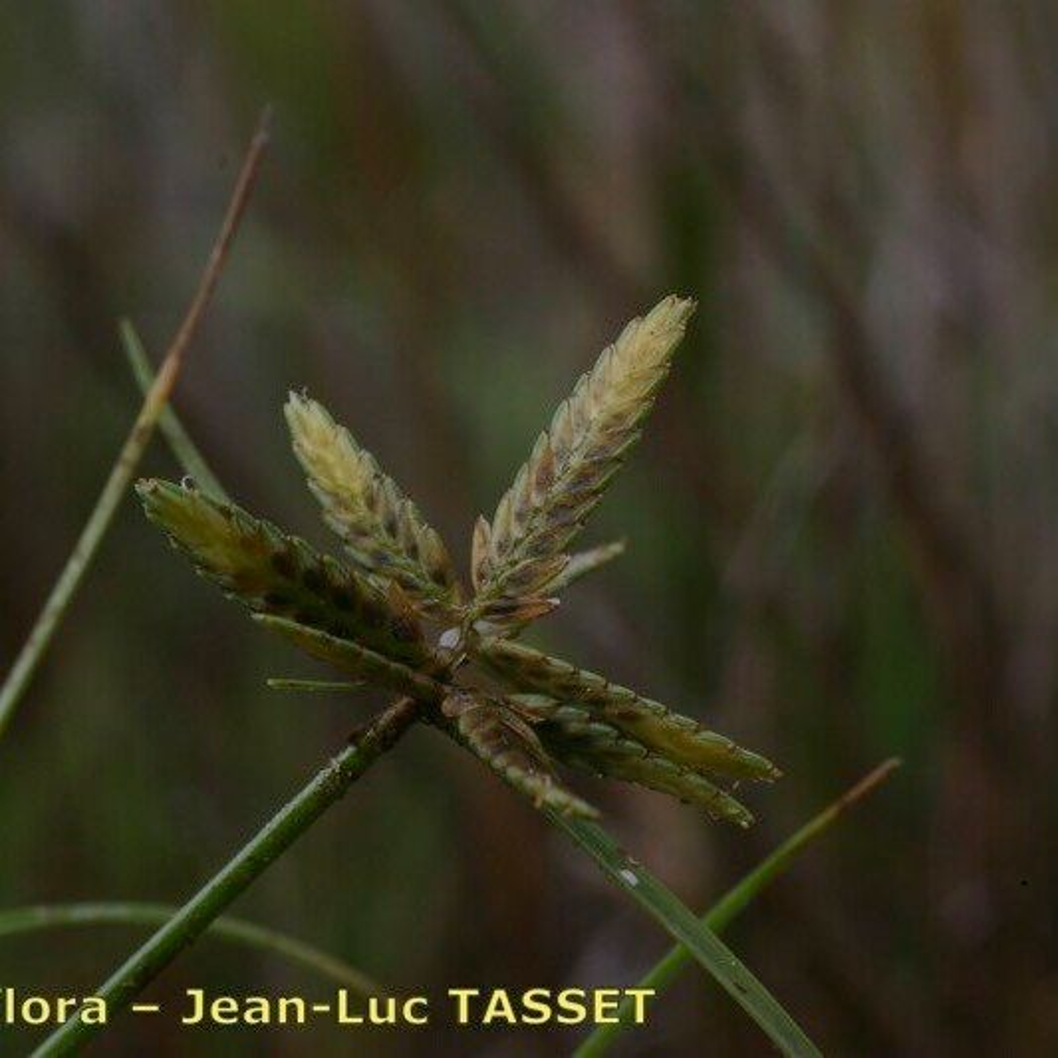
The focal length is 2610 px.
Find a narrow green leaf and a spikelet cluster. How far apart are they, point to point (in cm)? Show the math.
Narrow green leaf: at (689, 933), depth ≈ 8.3 cm
Spikelet cluster: at (501, 602), depth ≈ 7.9 cm
Offset in the image plane ≈ 1.2 cm
Depth offset = 8.3 - 7.9 = 0.4 cm
Straight-line distance = sqrt(offset in the image plane^2 + depth offset^2) = sqrt(1.2^2 + 0.4^2) = 1.3 cm
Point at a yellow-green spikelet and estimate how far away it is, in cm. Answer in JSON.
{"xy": [280, 572], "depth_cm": 7.5}
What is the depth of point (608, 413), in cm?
7.9
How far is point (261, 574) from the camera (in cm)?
7.5
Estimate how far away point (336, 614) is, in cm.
7.6
